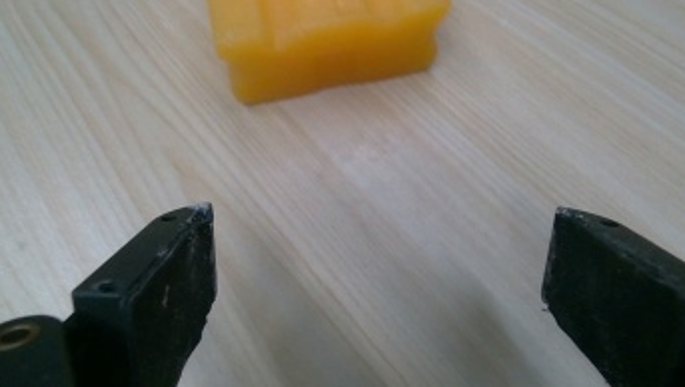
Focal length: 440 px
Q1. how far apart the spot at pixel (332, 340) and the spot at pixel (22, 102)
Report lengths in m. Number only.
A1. 0.138

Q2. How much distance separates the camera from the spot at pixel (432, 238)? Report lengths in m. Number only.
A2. 0.131

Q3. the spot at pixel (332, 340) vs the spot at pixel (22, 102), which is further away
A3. spot at pixel (22, 102)

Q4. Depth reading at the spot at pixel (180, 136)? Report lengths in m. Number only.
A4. 0.146

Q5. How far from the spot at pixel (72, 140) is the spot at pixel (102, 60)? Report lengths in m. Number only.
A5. 0.035

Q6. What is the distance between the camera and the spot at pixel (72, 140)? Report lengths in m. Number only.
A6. 0.147

